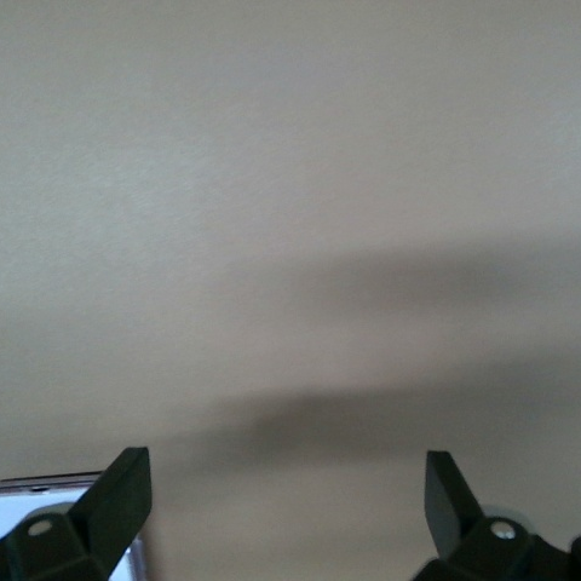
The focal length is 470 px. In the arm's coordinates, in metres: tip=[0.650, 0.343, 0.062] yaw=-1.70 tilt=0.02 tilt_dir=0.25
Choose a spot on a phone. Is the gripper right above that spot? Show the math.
Phone: pixel (10, 501)
Going straight down, the gripper lands at: (301, 404)
Offset right in the picture ≈ -0.134 m
Offset up in the picture ≈ -0.040 m
Picture right, in the arm's axes = (cos(yaw), sin(yaw)) = (cos(-1.70), sin(-1.70)) = (-0.129, -0.992)
Picture up, in the arm's axes = (-sin(yaw), cos(yaw)) = (0.992, -0.129)
Move = offset right · picture right + offset up · picture up = -0.134 · (-0.129, -0.992) + (-0.040) · (0.992, -0.129) = (-0.022, 0.138) m
Target = tip + move = (0.650, 0.343) + (-0.022, 0.138) = (0.628, 0.481) m
Length of the move = √((-0.022)² + 0.138²) = 0.140 m
Lined up (within 0.02 m)? 0.140 ≥ 0.02, so no
